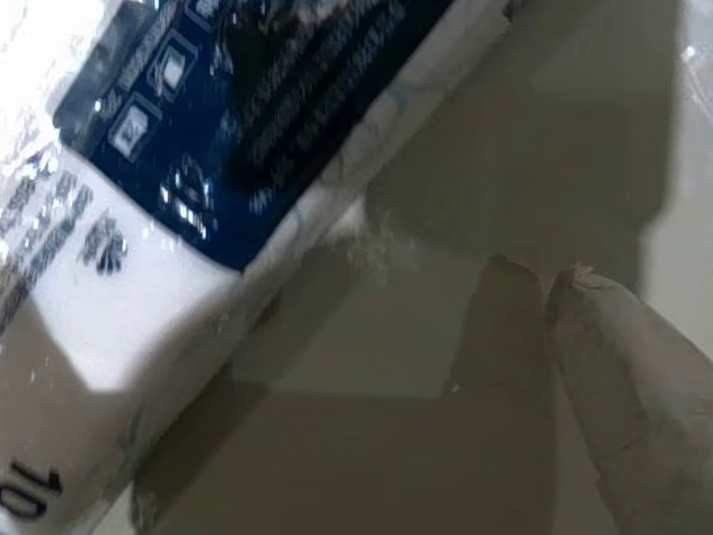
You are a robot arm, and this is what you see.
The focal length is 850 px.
camera to the surface at (379, 287) distance pls
0.371 m
camera to the surface at (697, 300) distance pls
0.350 m
camera to the surface at (368, 425) distance pls
0.382 m
camera to the surface at (455, 484) distance pls
0.380 m
camera to the surface at (695, 154) distance pls
0.345 m
camera to the surface at (598, 235) distance pls
0.353 m
